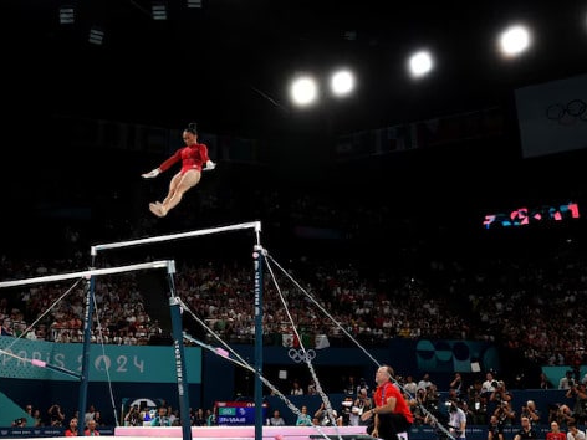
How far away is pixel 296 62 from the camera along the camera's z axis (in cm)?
2250

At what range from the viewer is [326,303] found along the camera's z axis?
29.2 metres

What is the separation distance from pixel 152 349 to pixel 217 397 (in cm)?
311

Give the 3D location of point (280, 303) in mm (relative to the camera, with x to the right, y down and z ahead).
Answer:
(-565, 3576, 26582)

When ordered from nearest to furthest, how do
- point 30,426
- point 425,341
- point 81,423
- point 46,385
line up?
1. point 81,423
2. point 30,426
3. point 46,385
4. point 425,341

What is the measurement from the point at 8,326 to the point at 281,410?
9427 mm

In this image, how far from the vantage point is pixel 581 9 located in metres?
19.4

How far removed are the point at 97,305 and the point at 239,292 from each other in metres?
6.54

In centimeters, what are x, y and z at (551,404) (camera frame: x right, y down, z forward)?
(751, 539, 1859)

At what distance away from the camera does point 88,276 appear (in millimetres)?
9068

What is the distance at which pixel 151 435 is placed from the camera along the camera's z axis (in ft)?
33.6

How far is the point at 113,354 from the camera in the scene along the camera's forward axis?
2106 cm

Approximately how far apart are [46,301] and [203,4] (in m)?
12.3

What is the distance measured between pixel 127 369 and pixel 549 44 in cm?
1816

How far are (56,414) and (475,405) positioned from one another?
41.0ft

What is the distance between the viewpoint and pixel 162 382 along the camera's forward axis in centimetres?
2200

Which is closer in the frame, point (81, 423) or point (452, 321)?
point (81, 423)

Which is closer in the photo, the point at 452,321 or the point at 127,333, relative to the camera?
the point at 127,333

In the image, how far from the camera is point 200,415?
67.3 feet

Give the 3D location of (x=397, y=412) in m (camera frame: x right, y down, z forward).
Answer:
(1.52, 2.83, 9.27)

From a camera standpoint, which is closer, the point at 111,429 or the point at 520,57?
the point at 111,429

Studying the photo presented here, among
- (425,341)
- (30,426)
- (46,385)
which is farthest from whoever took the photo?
(425,341)

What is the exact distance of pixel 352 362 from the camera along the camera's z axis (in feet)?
82.5
